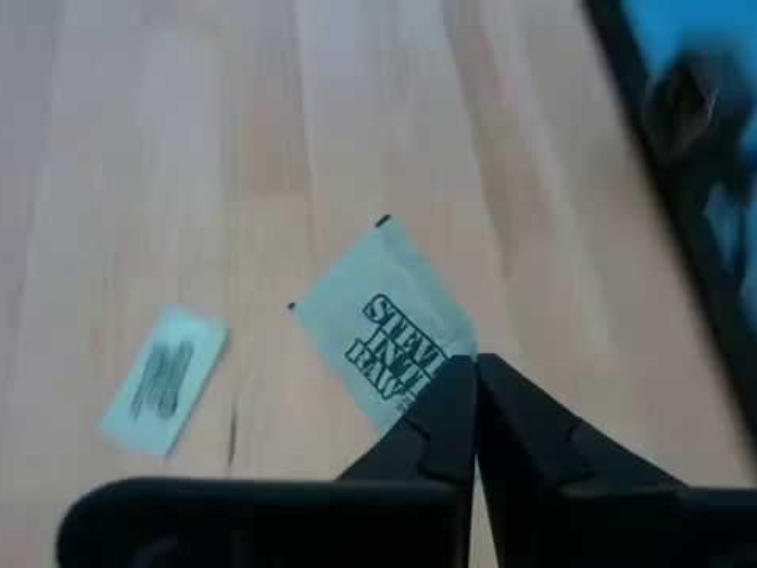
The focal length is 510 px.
If I'm looking through this camera, how far away is the small white green-printed paper sachet at column 172, row 368? In mm, please. Digits only. 236
what length is the small white green-printed paper sachet at column 172, row 368
In mm, please. Digits only. 66
Give your best guess for how wide the small white green-printed paper sachet at column 172, row 368 is. In mm, please. Digits only. 34
